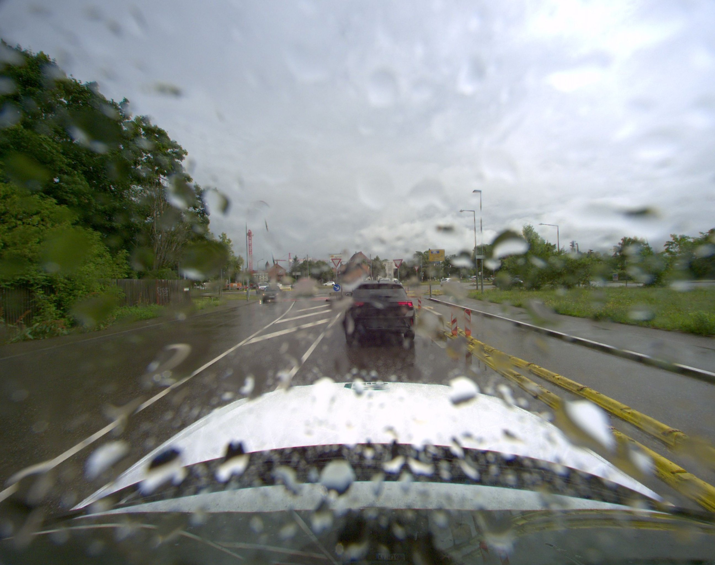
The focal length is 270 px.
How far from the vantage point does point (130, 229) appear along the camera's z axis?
15693mm

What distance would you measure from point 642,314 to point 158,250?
22870 mm

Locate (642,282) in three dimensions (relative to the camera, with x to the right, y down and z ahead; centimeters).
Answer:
(2420, 18, 2310)

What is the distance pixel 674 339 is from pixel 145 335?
1904 cm

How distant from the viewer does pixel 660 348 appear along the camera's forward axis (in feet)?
16.9

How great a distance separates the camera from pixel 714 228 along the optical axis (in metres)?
40.9

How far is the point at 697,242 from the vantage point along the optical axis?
44196mm

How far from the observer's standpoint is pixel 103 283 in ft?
37.0

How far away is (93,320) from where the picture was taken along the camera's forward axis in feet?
33.3

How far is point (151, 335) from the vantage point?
1356 cm

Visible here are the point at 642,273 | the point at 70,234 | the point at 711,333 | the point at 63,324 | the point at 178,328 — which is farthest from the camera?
the point at 642,273

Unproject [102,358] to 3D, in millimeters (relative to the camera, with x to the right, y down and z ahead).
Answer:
(-9796, 2881, 10089)

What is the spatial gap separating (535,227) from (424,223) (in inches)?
386

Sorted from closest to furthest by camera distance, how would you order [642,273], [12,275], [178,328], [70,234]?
1. [12,275]
2. [70,234]
3. [178,328]
4. [642,273]

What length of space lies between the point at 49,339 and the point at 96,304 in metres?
1.53

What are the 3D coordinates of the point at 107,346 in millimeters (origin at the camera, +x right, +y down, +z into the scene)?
(-9919, 2498, 10393)

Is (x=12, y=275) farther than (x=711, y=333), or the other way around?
(x=12, y=275)

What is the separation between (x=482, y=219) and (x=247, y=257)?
89.7 ft

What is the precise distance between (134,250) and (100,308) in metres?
8.38

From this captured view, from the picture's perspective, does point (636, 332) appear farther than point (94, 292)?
No

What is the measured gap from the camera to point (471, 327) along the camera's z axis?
6.97m

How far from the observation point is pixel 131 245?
55.1ft

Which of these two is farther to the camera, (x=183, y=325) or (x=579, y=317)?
(x=183, y=325)
